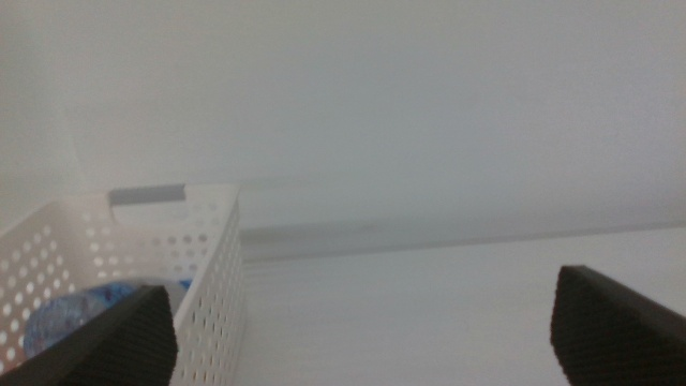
The side offset from the fingertips to the white perforated dustbin at column 101, row 237 works out to 23.9 cm left.
Measured along the approach axis, the fingertips are short of the white perforated dustbin at column 101, row 237 by 32.8 cm.
